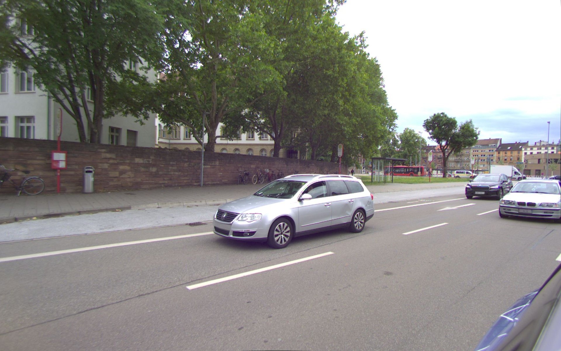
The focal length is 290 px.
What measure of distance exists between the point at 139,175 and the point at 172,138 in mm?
51583

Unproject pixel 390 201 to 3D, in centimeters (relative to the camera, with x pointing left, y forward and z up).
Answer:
(-627, 1603, -157)

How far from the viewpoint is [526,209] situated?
9918 mm

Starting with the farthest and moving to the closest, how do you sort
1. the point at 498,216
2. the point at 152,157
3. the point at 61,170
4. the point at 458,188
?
the point at 458,188
the point at 152,157
the point at 61,170
the point at 498,216

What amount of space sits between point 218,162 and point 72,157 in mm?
8614

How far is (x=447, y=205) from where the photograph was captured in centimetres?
1427

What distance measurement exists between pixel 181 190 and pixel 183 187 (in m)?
1.85

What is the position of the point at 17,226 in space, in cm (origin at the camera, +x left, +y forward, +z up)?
(663, 743, -135)

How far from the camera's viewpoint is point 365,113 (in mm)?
27131

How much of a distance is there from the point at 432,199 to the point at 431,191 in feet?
24.9

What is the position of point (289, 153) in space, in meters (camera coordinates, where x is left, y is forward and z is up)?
(-2.88, 63.15, 3.88)

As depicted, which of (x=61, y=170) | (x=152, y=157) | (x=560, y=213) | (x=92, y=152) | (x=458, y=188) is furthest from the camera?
(x=458, y=188)

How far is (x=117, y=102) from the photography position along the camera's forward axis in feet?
52.5

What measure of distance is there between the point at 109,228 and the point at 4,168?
688 centimetres

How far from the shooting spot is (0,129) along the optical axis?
66.5 feet

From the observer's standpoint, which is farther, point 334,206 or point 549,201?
point 549,201

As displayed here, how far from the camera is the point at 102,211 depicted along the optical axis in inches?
386

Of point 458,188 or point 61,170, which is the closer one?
point 61,170

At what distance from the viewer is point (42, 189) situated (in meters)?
11.9

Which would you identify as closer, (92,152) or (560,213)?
(560,213)

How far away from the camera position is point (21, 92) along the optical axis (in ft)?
63.5

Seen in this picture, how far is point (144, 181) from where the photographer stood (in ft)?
51.9

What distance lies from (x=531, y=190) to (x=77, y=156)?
1967cm
